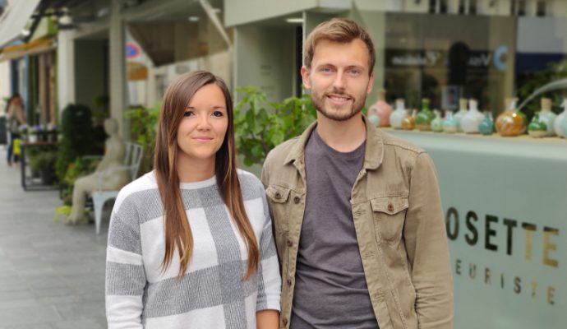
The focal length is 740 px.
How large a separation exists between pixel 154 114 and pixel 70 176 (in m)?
5.84

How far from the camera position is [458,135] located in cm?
505

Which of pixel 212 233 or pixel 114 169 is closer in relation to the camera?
pixel 212 233

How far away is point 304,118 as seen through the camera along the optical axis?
5469 mm

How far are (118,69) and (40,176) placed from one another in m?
3.23

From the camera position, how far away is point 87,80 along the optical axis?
18656mm

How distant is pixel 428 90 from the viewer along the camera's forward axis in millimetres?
8047

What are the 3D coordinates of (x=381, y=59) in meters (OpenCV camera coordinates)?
(0.92, -0.98, 6.91)

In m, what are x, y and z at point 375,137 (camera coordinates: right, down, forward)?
(0.28, -0.08, 2.24)

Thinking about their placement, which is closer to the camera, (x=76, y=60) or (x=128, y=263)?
(x=128, y=263)

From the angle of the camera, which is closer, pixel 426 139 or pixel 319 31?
pixel 319 31

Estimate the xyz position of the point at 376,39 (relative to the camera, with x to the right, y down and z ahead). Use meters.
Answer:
(0.85, -1.14, 6.73)

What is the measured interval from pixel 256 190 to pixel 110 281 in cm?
52

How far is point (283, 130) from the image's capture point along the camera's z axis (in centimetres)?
541

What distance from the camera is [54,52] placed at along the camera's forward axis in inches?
888

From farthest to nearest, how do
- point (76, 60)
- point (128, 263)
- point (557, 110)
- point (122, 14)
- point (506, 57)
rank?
1. point (76, 60)
2. point (122, 14)
3. point (506, 57)
4. point (557, 110)
5. point (128, 263)

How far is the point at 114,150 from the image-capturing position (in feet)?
34.1

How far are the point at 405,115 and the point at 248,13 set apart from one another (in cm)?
261

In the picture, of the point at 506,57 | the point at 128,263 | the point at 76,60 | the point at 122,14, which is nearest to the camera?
the point at 128,263

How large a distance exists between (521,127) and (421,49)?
432cm

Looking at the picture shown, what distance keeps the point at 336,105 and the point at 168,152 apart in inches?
20.2

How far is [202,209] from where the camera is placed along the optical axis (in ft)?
7.20

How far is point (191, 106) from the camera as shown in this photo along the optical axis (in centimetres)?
214
